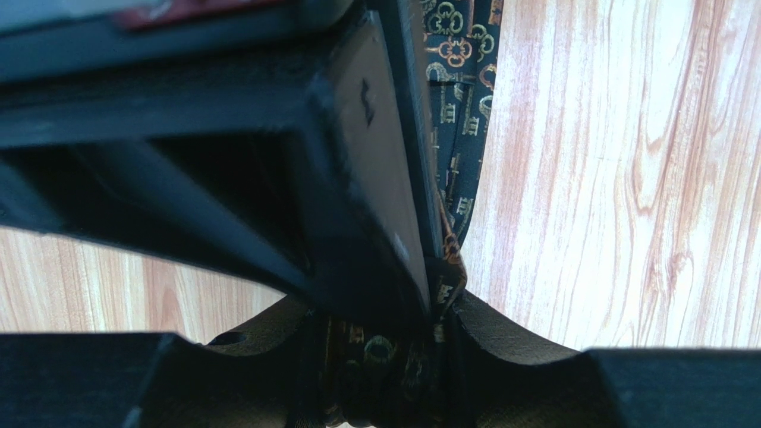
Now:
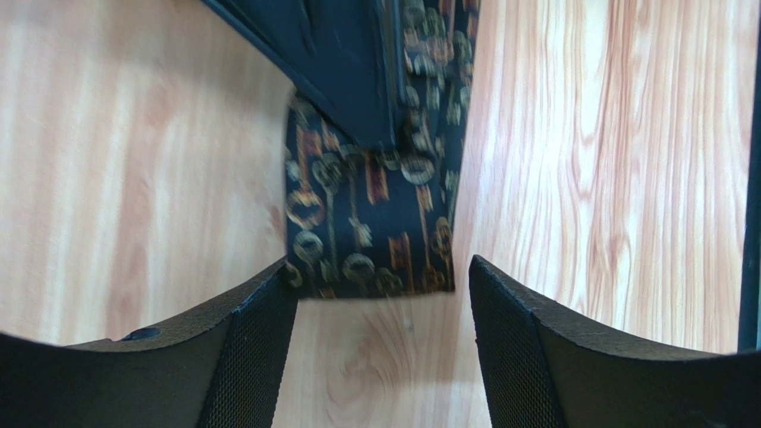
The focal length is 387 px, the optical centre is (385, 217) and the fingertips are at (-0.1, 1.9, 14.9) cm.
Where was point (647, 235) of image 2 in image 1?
[716, 250]
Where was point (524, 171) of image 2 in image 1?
[574, 187]
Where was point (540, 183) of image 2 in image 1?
[592, 199]
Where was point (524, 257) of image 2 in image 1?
[571, 281]
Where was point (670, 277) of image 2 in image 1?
[737, 296]
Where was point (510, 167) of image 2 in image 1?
[558, 183]
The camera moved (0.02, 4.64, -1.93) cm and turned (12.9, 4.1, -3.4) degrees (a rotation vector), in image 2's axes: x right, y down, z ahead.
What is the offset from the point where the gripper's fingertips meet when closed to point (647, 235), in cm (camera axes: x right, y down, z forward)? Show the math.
Match in image 1: (716, 250)
Lens distortion: small
Without the rotation = (716, 250) rotated by (-12.9, -4.1, 3.4) degrees = (681, 356)
Disparity in y = 356 - 235 = 121 px
Pixels from centre = 356 - 217 = 139 px
Depth = (focal length × move down - pixels from centre × move ahead) / disparity = (387 × 4.64 - 139 × (-1.93)) / 121 = (1795.68 - (-268.27)) / 121 = 2063.95 / 121 = 17.1 cm
Right of the camera = (x - centre x) × depth / focal length = (647 - 385) × 17.1 / 387 = 11.6 cm
Down from the camera = (y - centre y) × depth / focal length = (235 - 217) × 17.1 / 387 = 0.8 cm
Offset = (right, down, depth) - fingertips = (11.6, 0.8, 17.1) - (-0.1, 1.9, 14.9) = (11.7, -1.1, 2.2) cm
Is that point where the fingertips would close? no
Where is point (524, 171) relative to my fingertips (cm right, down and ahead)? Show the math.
Match in image 1: (574, 187)
Lens distortion: small
Without the rotation = (574, 187) rotated by (-12.9, -4.1, 3.4) degrees = (541, 284)
Disparity in y = 284 - 171 = 113 px
Pixels from centre = 284 - 217 = 67 px
Depth = (focal length × move down - pixels from centre × move ahead) / disparity = (387 × 4.64 - 67 × (-1.93)) / 113 = (1795.68 - (-129.31)) / 113 = 1924.99 / 113 = 17.0 cm
Right of the camera = (x - centre x) × depth / focal length = (524 - 385) × 17.0 / 387 = 6.1 cm
Down from the camera = (y - centre y) × depth / focal length = (171 - 217) × 17.0 / 387 = -2.0 cm
Offset = (right, down, depth) - fingertips = (6.1, -2.0, 17.0) - (-0.1, 1.9, 14.9) = (6.2, -3.9, 2.1) cm
Is that point where the fingertips would close? no
